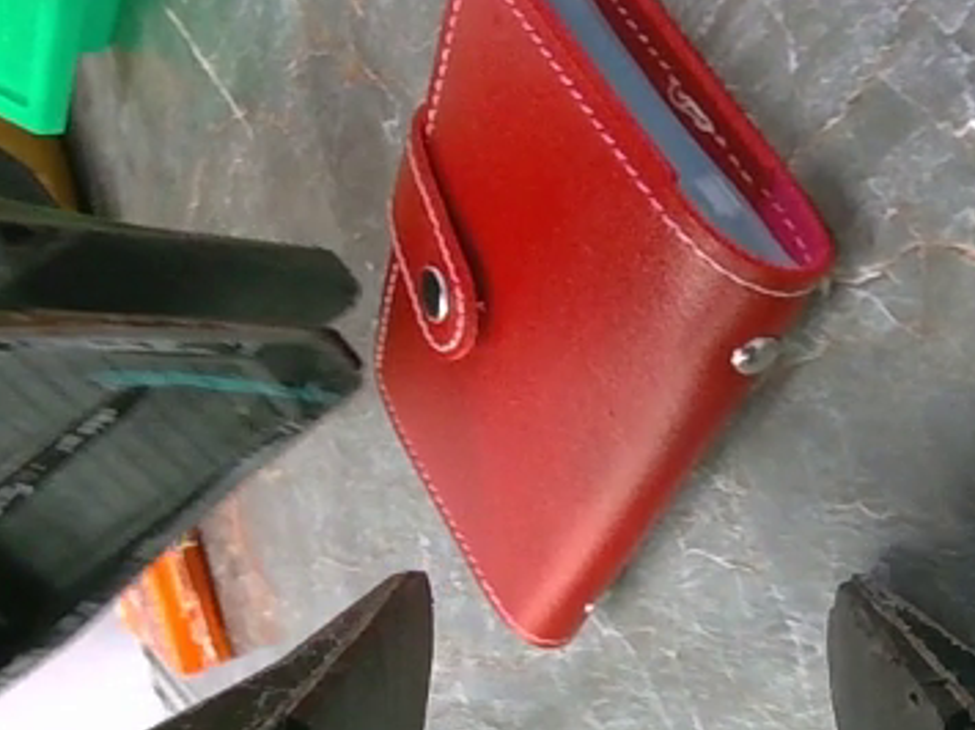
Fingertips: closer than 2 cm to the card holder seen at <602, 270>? no
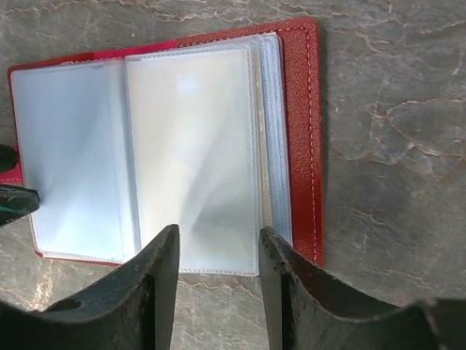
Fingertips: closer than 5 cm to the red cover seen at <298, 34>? no
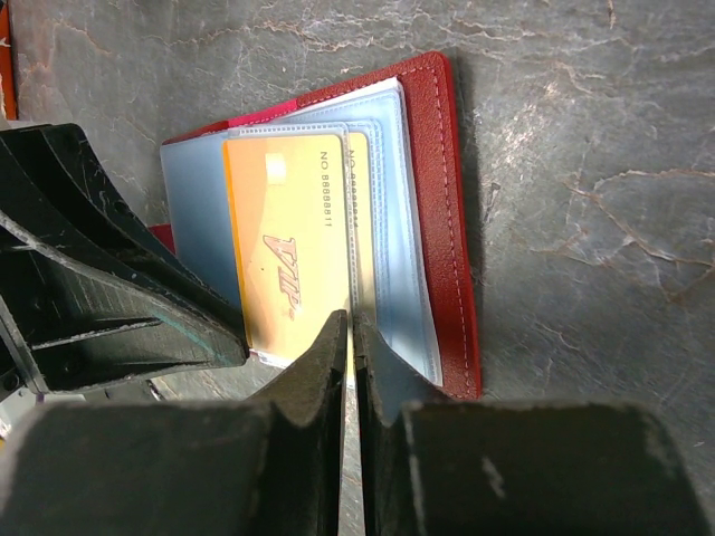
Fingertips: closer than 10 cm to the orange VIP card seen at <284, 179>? yes
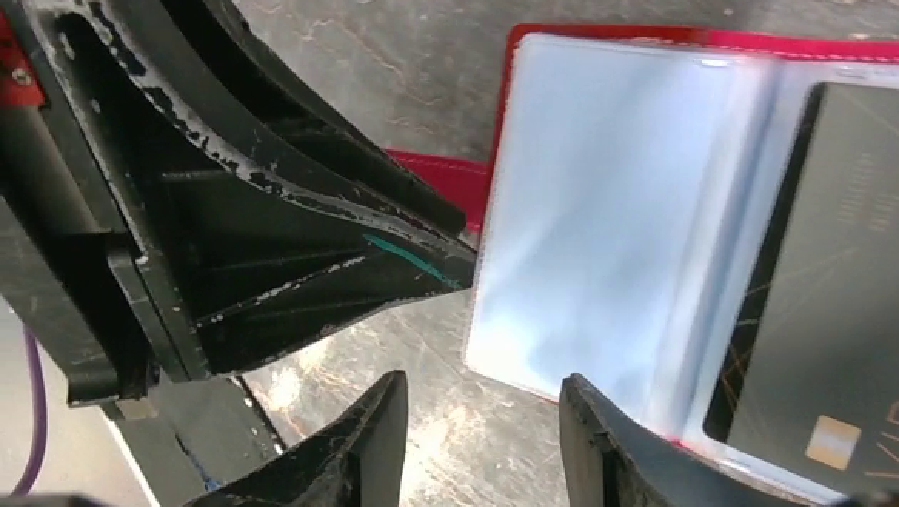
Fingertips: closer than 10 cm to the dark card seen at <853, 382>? yes
